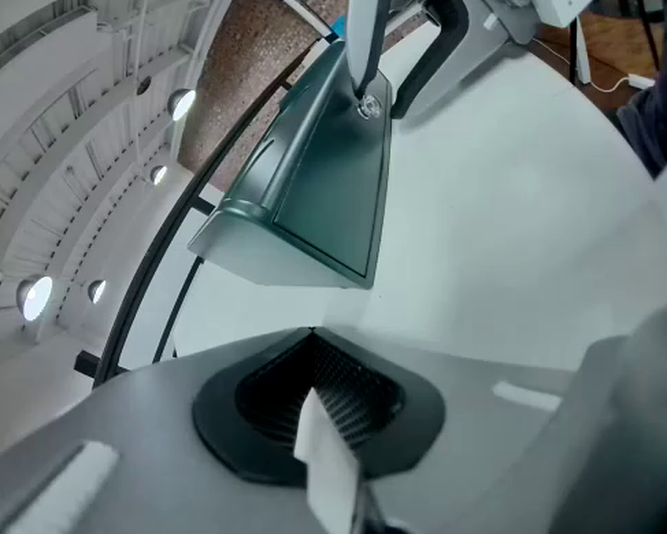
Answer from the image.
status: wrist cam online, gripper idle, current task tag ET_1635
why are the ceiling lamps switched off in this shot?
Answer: They aren't off, the ceiling lamps are lit.
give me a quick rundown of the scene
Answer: It's a wide, distorted view over a white table with a dark green metallic container on it. Grey gripper hardware with a black mesh-like recess fills the bottom of the frame. Behind the table there's a high white ceiling with hanging lamps.
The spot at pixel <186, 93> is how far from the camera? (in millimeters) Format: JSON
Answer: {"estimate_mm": 1407}
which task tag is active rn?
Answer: The active task tag is ET_1635.
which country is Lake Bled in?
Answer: Lake Bled is in Slovenia.
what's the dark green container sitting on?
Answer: It's sitting on the white table.
